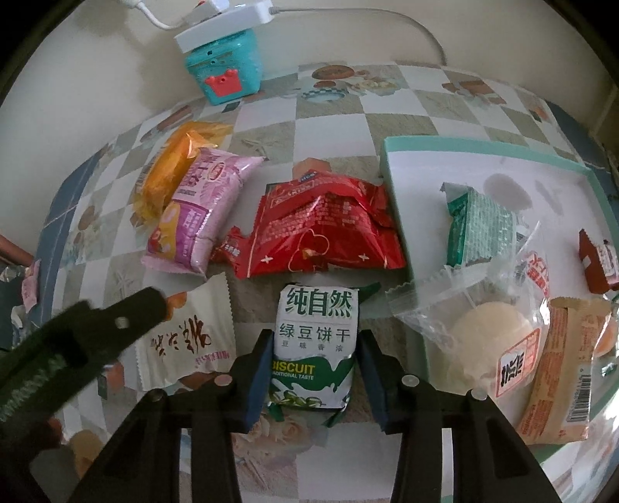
Need depth of the pink pack near 201,216 from the camera. Measure in mm. No need to be exact. Return JSON.
Answer:
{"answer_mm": 136}
Need depth of the orange pack near 170,170 from the camera. Measure in mm. No need to be exact. Return JSON.
Answer:
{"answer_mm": 156}
Need depth of the green-and-white biscuit pack near 314,348 from the camera. Measure in mm. No need to be exact. Return JSON.
Answer:
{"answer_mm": 106}
Need depth of the green pack near 480,228 from the camera. Measure in mm. No need to be exact. Return JSON.
Answer:
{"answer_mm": 108}
Need depth of point 298,161 from the camera. Measure in mm. No need to be exact. Return JSON.
Answer:
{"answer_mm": 176}
Need depth of point 197,296 from the camera. Measure in mm. No need to be exact. Return JSON.
Answer:
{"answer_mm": 131}
